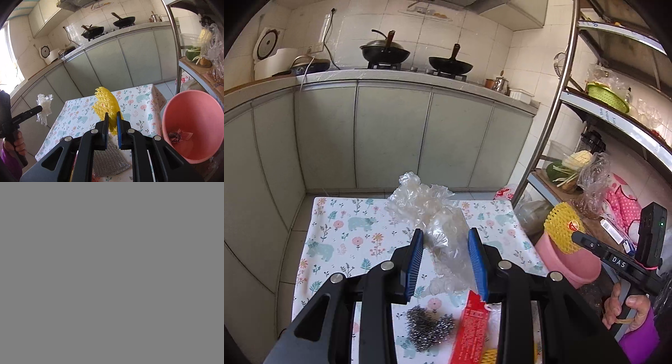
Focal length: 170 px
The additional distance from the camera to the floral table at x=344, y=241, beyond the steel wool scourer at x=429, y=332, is 11.4 centimeters.
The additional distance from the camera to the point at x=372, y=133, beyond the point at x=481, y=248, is 75.2 centimeters.
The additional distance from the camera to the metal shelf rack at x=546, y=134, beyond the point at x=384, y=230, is 28.2 centimeters.
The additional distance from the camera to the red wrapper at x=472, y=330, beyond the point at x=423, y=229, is 5.5 centimeters.
